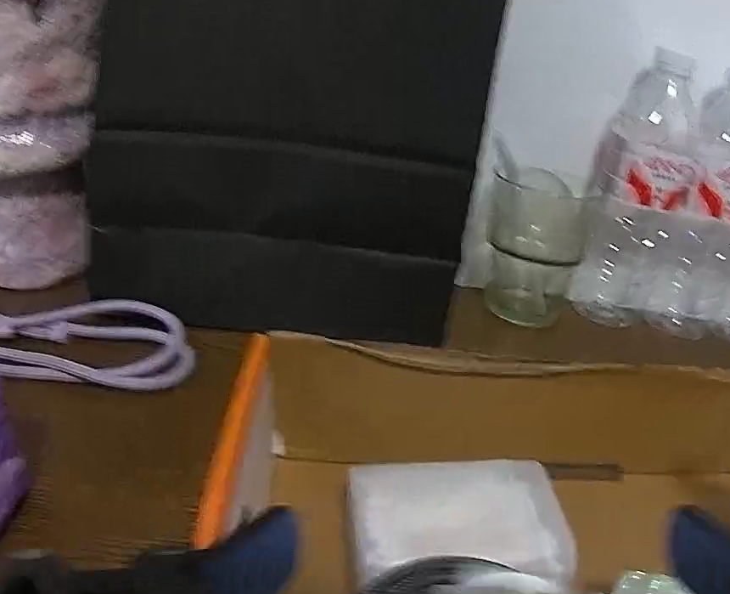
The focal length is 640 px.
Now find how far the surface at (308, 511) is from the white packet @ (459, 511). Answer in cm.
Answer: 8 cm
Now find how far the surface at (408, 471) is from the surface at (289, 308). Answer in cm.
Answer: 19 cm
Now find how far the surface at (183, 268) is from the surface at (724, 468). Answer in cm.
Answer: 36 cm
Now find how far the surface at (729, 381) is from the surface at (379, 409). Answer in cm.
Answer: 18 cm
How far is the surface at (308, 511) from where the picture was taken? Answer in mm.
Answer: 283 mm
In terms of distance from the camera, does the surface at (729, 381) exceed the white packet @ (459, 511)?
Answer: yes
